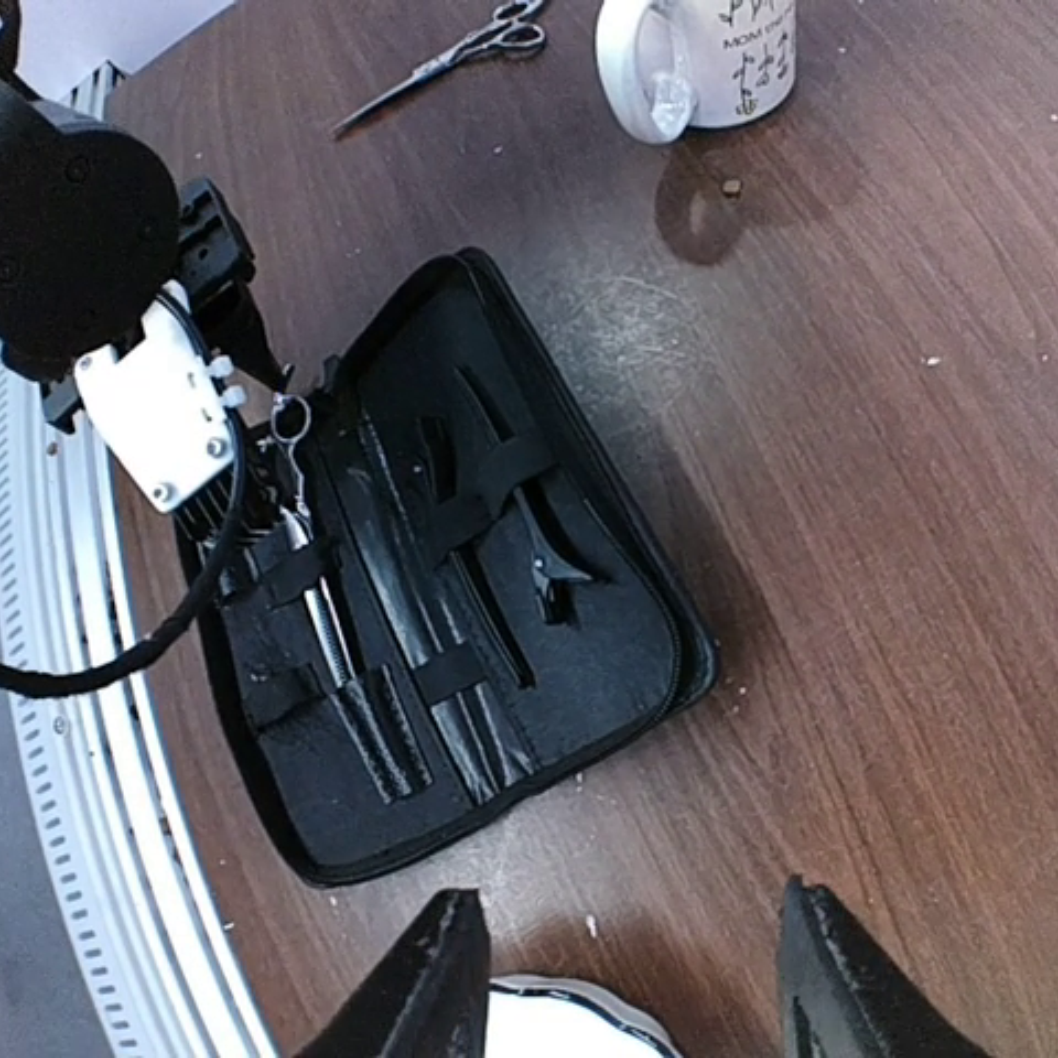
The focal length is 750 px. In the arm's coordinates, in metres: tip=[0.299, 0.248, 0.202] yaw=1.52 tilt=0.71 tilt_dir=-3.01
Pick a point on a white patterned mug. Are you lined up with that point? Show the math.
White patterned mug: at (708, 65)
Where the gripper would land if it went straight down: (709, 804)
Error right in the picture ≈ 0.023 m
Error up in the picture ≈ 0.309 m
Picture right, in the arm's axes = (cos(yaw), sin(yaw)) = (cos(1.52), sin(1.52)) = (0.051, 0.999)
Picture up, in the arm's axes = (-sin(yaw), cos(yaw)) = (-0.999, 0.051)
Move = error right × picture right + error up × picture up = 0.023 × (0.051, 0.999) + 0.309 × (-0.999, 0.051) = (-0.308, 0.039) m
New position = tip + move = (0.299, 0.248) + (-0.308, 0.039) = (-0.009, 0.287) m
Length of the move = √((-0.308)² + 0.039²) = 0.310 m
Lined up (within 0.02 m)? 0.310 ≥ 0.02, so no
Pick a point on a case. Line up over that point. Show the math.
Case: at (516, 616)
Where the gripper would land if it went straight down: (709, 804)
Error right in the picture ≈ -0.070 m
Error up in the picture ≈ 0.074 m
Picture right, in the arm's axes = (cos(yaw), sin(yaw)) = (cos(1.52), sin(1.52)) = (0.051, 0.999)
Picture up, in the arm's axes = (-sin(yaw), cos(yaw)) = (-0.999, 0.051)
Move = error right × picture right + error up × picture up = -0.070 × (0.051, 0.999) + 0.074 × (-0.999, 0.051) = (-0.077, -0.066) m
New position = tip + move = (0.299, 0.248) + (-0.077, -0.066) = (0.222, 0.182) m
Length of the move = √((-0.077)² + (-0.066)²) = 0.101 m
Already lined up (within 0.02 m)? 0.101 ≥ 0.02, so no
